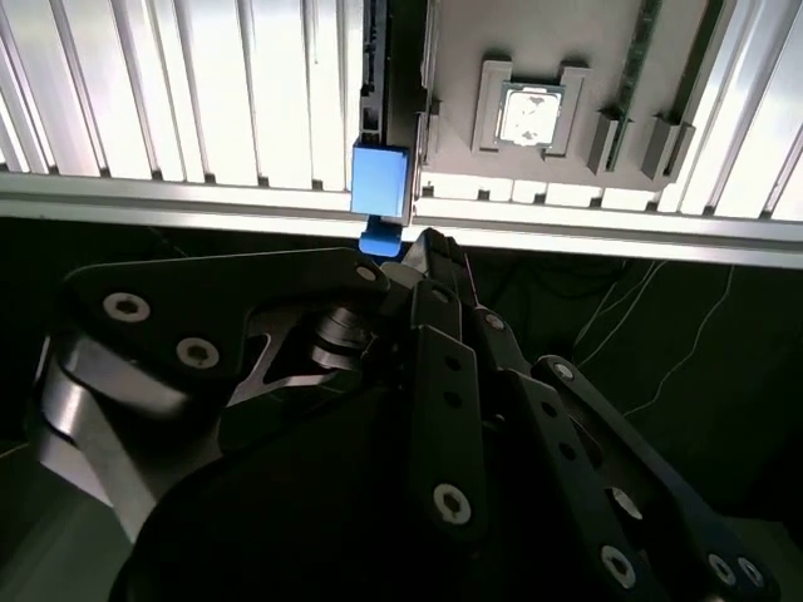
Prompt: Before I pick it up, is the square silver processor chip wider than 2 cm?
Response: Yes.

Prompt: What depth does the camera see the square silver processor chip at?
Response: Approximately 30.2 cm.

